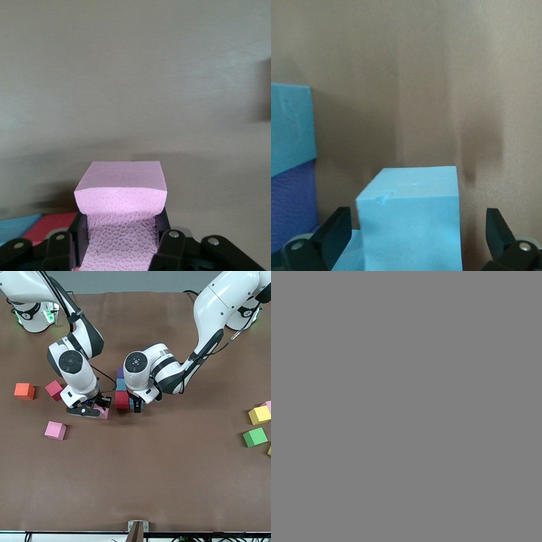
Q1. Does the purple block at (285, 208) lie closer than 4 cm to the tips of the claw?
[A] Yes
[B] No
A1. [B]

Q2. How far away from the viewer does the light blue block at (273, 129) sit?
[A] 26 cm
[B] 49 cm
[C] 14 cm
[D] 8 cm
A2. [C]

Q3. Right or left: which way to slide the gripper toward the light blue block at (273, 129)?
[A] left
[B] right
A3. [A]

